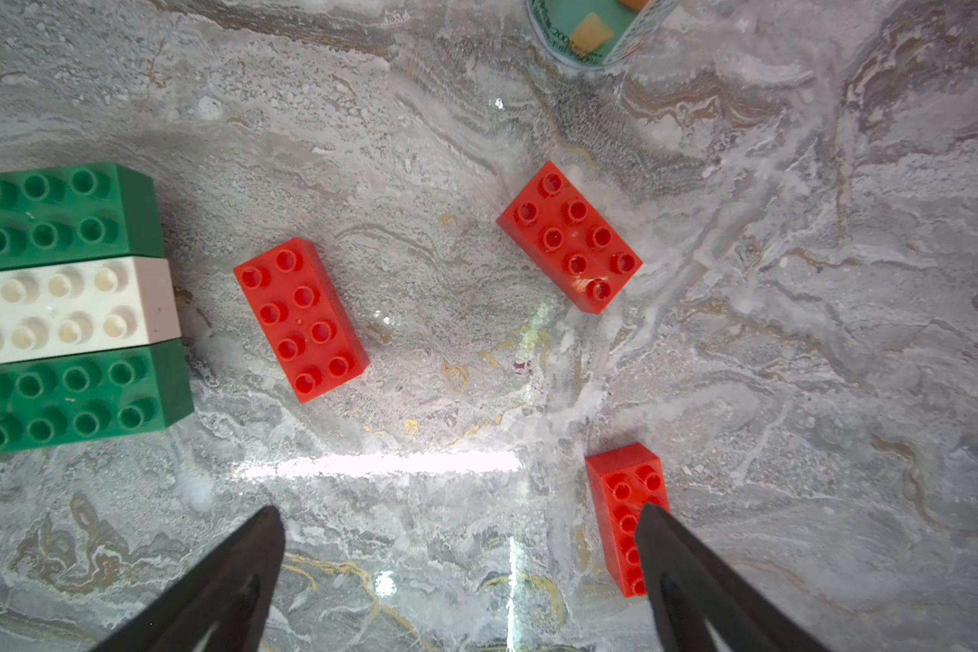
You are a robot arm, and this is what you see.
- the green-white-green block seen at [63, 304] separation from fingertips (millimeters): 164
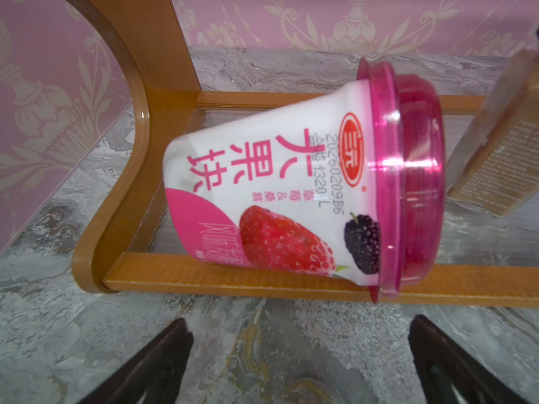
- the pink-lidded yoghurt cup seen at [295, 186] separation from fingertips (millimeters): 56
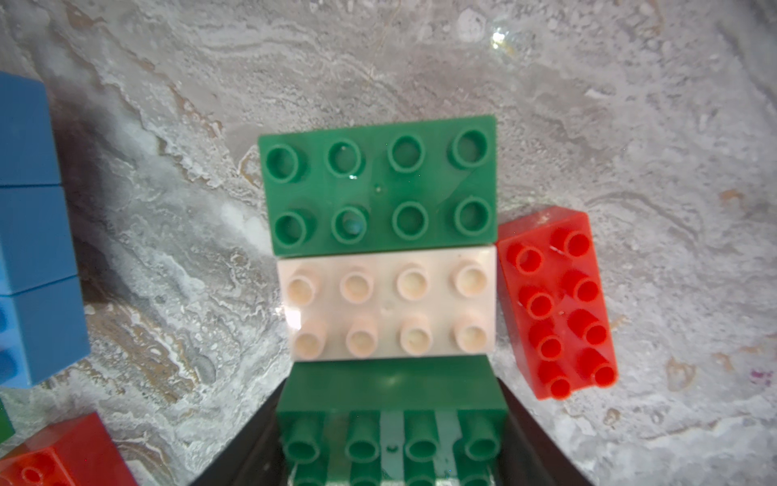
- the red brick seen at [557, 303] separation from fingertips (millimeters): 67
